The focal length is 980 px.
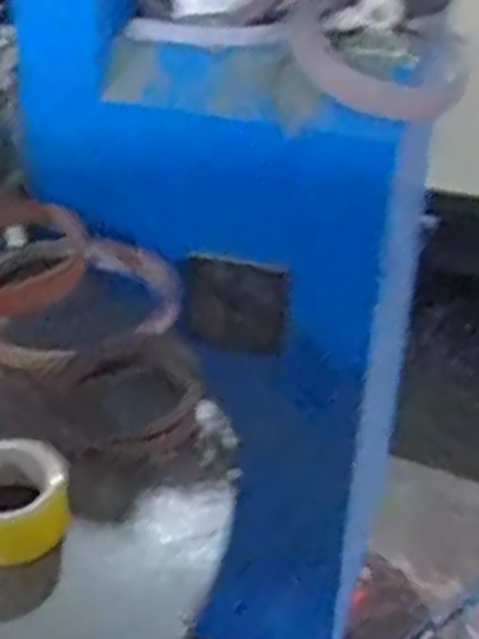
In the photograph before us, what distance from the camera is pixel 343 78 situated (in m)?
1.144

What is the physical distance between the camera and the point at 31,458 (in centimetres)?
85.1

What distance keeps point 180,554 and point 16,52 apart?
0.705 m

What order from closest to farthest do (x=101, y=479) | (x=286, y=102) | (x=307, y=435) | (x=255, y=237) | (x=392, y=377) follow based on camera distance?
(x=101, y=479) < (x=286, y=102) < (x=255, y=237) < (x=307, y=435) < (x=392, y=377)

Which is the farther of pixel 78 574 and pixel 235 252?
pixel 235 252

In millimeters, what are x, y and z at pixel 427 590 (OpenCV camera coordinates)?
(393, 567, 2083)

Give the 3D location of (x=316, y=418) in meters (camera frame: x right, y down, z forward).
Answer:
(0.118, 0.152, 1.513)

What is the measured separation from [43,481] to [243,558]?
84.7 centimetres

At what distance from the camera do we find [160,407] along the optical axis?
40.01 inches

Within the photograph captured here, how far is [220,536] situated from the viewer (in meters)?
0.845

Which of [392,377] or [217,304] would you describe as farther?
[392,377]

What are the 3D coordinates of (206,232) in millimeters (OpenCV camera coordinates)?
(-45, -120, 1334)

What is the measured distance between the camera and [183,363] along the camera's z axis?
1007 mm

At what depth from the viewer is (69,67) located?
1.183 m

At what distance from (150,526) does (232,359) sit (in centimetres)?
65.0

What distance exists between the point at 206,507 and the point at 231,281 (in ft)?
1.741

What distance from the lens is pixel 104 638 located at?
0.741m

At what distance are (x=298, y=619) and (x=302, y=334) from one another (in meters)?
0.556

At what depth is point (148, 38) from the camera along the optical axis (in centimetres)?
111.2

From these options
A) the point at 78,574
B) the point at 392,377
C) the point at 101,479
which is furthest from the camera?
the point at 392,377

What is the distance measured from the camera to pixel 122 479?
881mm

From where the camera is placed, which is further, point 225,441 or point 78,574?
point 225,441

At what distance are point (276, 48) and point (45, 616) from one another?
2.119ft
